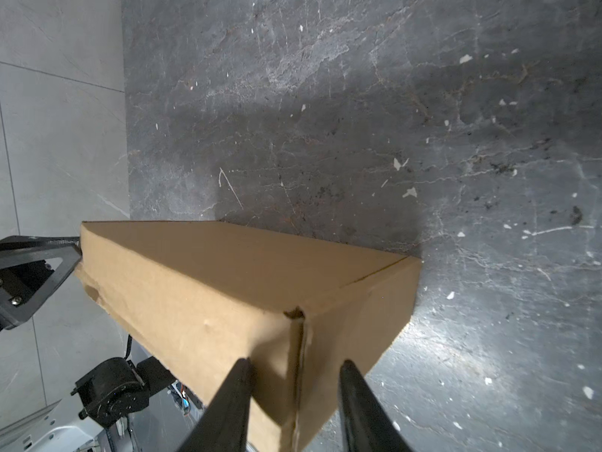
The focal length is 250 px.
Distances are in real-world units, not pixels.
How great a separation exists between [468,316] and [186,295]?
0.647 feet

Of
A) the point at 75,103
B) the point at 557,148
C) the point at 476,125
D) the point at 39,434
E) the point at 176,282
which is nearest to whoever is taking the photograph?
the point at 176,282

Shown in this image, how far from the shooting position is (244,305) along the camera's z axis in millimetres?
94

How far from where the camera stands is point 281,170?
28.7 cm

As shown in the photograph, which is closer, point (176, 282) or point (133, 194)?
point (176, 282)

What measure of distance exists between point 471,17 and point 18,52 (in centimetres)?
71.1

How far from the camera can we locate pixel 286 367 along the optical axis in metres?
0.084

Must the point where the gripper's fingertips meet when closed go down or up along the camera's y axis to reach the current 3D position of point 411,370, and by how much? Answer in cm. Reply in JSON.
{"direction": "down", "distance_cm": 6.8}

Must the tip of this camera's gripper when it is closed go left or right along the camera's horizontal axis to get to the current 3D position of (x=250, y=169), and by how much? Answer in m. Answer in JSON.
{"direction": "left", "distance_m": 0.061}

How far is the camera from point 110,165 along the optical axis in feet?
1.977

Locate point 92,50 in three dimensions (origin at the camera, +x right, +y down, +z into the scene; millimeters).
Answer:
(-444, -350, 530)

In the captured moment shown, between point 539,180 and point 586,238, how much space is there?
39mm

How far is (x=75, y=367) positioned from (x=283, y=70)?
85.5cm

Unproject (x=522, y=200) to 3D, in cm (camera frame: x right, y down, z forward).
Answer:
(14.3, -1.5, 16.7)

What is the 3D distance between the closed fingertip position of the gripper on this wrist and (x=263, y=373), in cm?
1.1

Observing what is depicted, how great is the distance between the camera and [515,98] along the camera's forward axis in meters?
0.163

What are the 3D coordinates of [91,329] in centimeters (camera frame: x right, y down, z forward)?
(-55.6, 25.8, 66.1)

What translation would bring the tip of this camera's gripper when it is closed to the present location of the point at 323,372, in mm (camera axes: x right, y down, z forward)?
(11, 2, 3)

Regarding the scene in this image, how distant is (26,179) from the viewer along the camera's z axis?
1.636ft

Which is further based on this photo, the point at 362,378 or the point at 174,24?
the point at 174,24

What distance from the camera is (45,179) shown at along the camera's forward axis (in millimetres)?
520

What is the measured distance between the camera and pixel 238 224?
1.139 ft

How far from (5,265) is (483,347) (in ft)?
1.311

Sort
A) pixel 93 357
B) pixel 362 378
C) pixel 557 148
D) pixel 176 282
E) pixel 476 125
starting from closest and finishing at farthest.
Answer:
1. pixel 362 378
2. pixel 176 282
3. pixel 557 148
4. pixel 476 125
5. pixel 93 357

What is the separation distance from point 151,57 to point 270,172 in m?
0.341

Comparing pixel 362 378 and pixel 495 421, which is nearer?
pixel 362 378

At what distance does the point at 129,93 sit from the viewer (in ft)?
1.662
